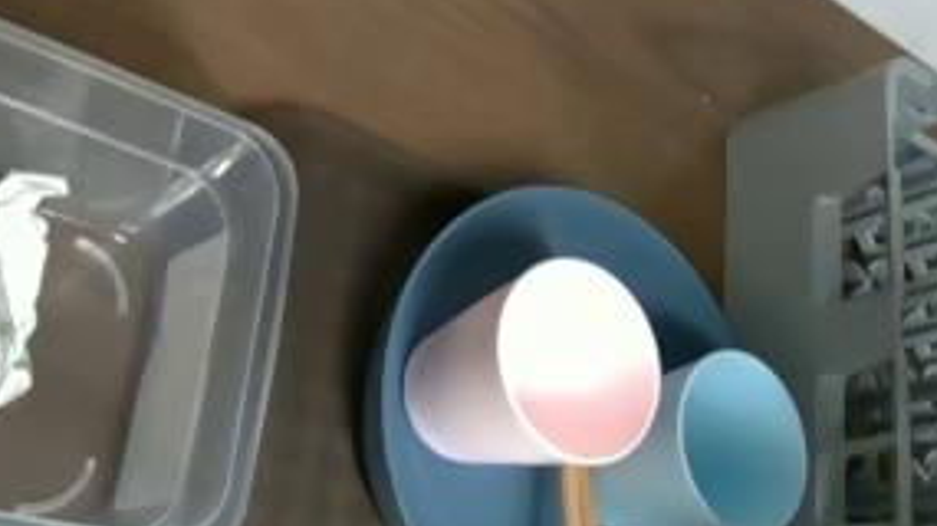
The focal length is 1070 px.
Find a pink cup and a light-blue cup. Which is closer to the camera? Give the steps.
Pink cup: pixel (537, 376), depth ~ 39.1 cm
Light-blue cup: pixel (705, 481), depth ~ 45.1 cm
Depths: 39.1 < 45.1
Closer to the camera: pink cup
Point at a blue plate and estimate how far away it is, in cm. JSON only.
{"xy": [471, 514], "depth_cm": 45.5}
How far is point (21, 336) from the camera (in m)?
0.346
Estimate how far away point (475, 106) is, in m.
0.505
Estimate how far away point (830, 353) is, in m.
0.521
